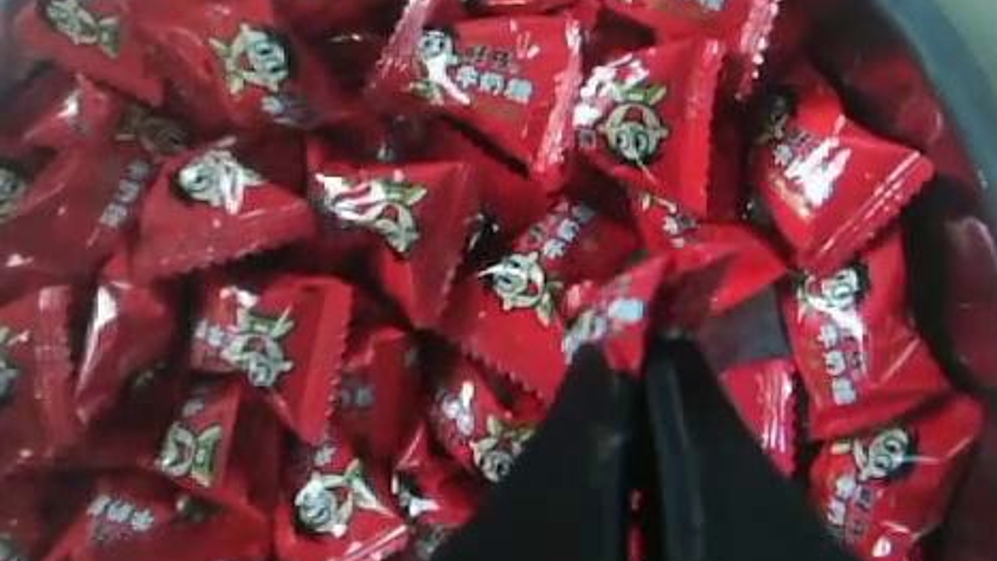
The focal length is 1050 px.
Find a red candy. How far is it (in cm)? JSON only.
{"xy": [831, 182], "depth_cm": 18.9}
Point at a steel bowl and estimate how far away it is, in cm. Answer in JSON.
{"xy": [983, 278], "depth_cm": 17.7}
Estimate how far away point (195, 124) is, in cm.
21.3
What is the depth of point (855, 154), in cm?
18.8
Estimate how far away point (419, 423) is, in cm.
20.3
